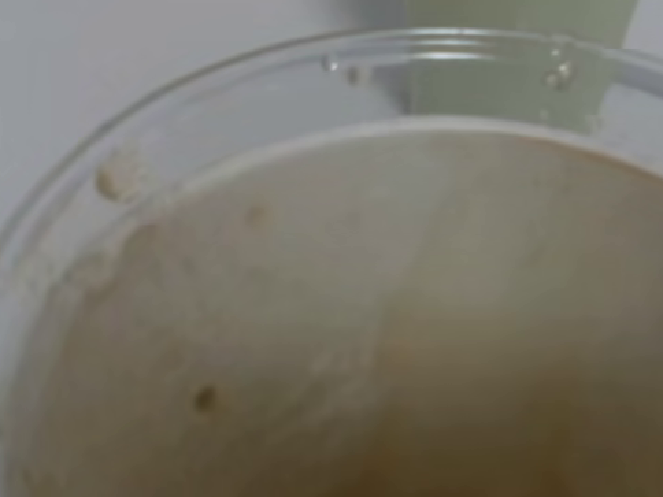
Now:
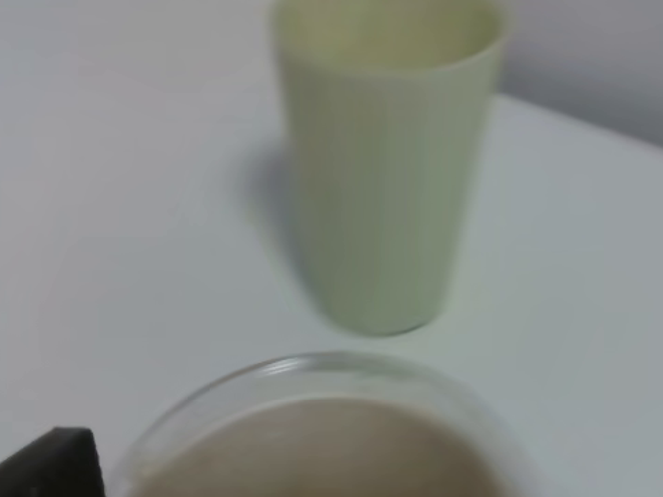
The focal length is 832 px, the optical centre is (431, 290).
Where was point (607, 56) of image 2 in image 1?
out of view
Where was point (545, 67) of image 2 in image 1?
out of view
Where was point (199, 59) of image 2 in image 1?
out of view
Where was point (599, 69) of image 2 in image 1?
out of view
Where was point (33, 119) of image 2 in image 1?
out of view
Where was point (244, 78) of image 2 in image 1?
out of view
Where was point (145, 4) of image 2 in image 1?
out of view
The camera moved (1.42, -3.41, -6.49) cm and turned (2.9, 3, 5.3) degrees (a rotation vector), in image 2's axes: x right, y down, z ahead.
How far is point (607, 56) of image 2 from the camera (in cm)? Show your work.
In image 1: out of view, so can't triangulate
Depth by eye ≈ 49.1 cm
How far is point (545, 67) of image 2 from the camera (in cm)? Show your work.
In image 1: out of view, so can't triangulate
Depth by eye ≈ 51.3 cm
